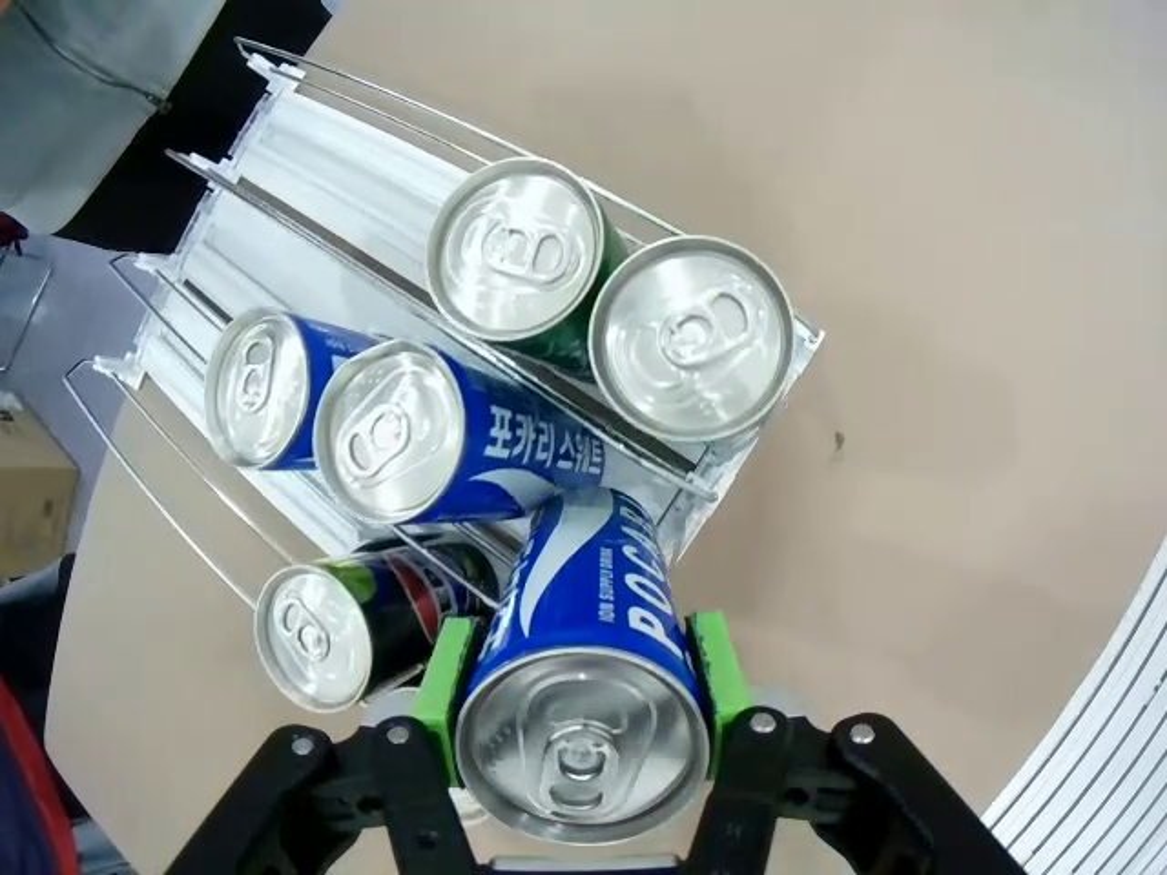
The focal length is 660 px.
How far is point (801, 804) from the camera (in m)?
0.097
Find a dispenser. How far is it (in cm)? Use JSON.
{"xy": [347, 137], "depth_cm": 34.4}
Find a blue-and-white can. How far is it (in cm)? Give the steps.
Location: (584, 602)
Opposite edges: (466, 685), (689, 653)
Size in the image = √((689 − 466)² + (685 − 653)²) = 225 px
True size ≈ 4.3 cm
Depth = focal length × true size / size in the image = 660 × 4.3 / 225 = 12.6 cm
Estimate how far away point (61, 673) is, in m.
0.421
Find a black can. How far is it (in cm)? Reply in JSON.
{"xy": [320, 629], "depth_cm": 20.4}
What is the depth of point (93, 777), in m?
0.413
